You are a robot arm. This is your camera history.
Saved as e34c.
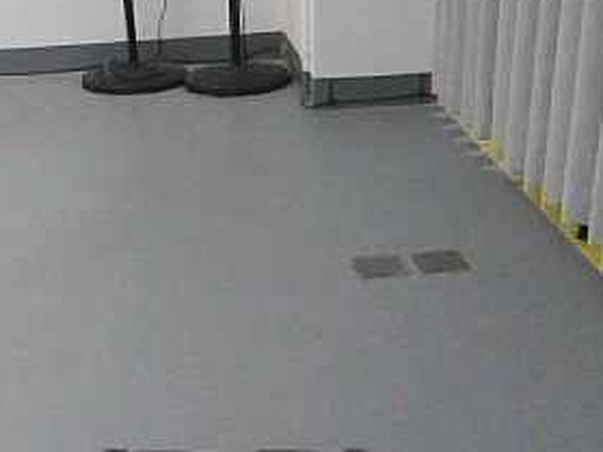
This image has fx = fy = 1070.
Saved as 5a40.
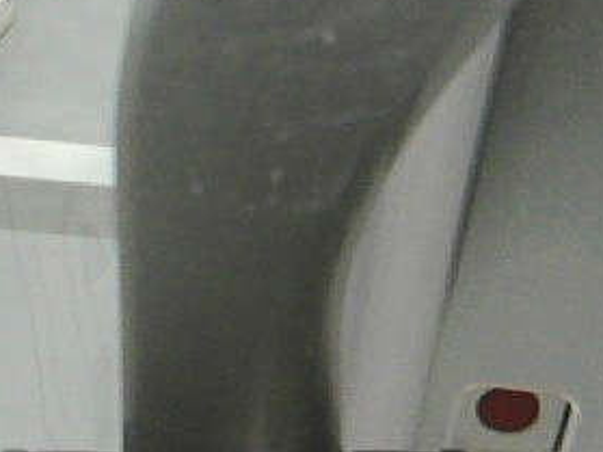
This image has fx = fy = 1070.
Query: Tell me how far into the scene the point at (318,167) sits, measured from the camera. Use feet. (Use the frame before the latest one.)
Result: Approximately 10 ft.
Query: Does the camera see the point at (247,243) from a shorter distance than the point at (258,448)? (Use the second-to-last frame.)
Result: No.
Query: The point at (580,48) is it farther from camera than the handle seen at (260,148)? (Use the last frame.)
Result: Yes.
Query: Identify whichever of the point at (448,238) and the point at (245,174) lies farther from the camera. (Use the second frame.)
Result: The more distant is the point at (448,238).
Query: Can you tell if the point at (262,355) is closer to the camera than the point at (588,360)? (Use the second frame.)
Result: Yes.
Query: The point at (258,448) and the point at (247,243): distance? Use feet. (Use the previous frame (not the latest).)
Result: That's roughly 3 ft.
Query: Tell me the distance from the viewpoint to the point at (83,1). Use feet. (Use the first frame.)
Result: Approximately 13 ft.
